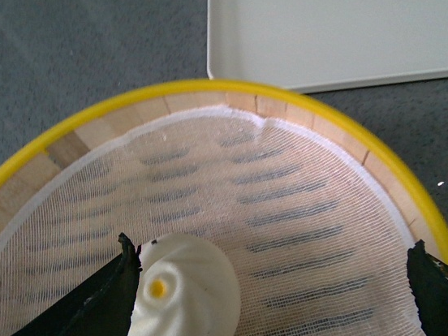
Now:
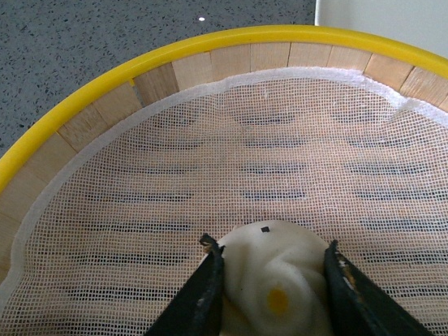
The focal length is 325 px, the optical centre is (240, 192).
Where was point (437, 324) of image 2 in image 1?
[312, 289]
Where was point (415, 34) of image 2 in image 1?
[298, 58]
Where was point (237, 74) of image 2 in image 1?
[134, 128]
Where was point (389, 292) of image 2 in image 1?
[273, 272]
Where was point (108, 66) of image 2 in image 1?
hidden
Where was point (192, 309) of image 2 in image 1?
on the gripper
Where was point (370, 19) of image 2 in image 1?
[260, 53]
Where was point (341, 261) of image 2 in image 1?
on the gripper
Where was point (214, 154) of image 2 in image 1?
[129, 193]
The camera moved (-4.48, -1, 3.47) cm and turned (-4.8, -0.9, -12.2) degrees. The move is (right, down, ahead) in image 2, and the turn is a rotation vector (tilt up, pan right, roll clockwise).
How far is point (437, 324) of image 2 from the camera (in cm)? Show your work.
Match in image 1: (312, 289)
Lens distortion: small
Corrected for the turn = (312, 289) rotated by (4.8, 0.9, 12.2) degrees = (297, 274)
Disparity in x = 297 - 437 = -140 px
Pixels from centre = 297 - 240 = 57 px
Depth = (focal length * move right - pixels from centre * move ahead) / disparity = (325 * (-4.48) - 57 * 3.47) / (-140) = (-1456 - 197.79) / (-140) = -1653.79 / (-140) = 11.8 cm
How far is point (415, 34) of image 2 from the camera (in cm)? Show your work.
Match in image 1: (298, 58)
Lens distortion: small
Corrected for the turn = (298, 58) rotated by (4.8, 0.9, 12.2) degrees = (337, 41)
Disparity in x = 337 - 415 = -78 px
Pixels from centre = 337 - 240 = 97 px
Depth = (focal length * move right - pixels from centre * move ahead) / disparity = (325 * (-4.48) - 97 * 3.47) / (-78) = (-1456 - 336.59) / (-78) = -1792.59 / (-78) = 23.0 cm
